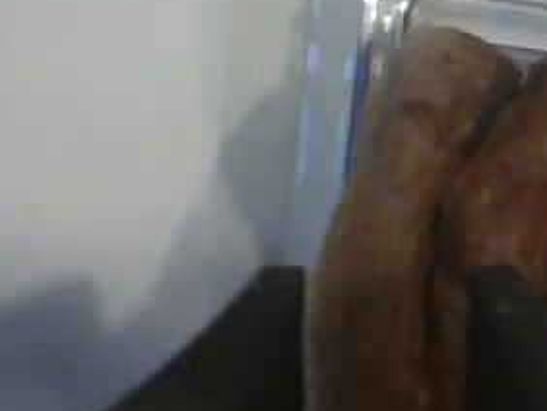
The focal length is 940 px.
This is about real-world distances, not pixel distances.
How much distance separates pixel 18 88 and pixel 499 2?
0.101 metres

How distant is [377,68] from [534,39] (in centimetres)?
3.0

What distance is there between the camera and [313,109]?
0.685 ft

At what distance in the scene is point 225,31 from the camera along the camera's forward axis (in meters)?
0.207

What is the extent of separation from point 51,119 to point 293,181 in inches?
2.07

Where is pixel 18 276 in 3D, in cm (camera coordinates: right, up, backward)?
(-5.3, -1.5, -21.0)

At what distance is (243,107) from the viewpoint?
0.210 meters

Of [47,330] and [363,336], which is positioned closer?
[363,336]

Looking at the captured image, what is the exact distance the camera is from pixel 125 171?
0.686ft

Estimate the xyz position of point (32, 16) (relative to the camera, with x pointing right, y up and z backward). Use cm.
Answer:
(-5.0, 4.0, -20.3)

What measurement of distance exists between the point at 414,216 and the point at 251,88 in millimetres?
75

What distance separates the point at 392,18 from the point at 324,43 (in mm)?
34

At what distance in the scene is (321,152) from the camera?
204 millimetres

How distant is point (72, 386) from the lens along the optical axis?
0.702 ft

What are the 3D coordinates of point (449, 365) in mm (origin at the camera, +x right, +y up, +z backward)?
(28, -26, -152)

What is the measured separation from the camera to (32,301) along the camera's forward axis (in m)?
0.211

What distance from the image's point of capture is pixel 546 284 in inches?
6.34

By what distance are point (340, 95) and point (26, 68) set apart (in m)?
0.066

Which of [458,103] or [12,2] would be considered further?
[12,2]

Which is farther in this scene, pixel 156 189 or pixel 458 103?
pixel 156 189

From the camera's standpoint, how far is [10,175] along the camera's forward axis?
0.207m
